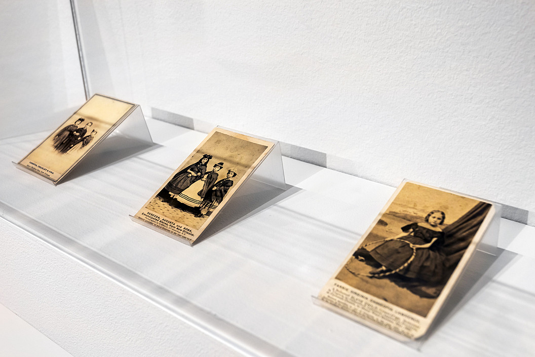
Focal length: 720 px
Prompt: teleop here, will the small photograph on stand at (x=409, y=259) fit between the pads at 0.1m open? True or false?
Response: true

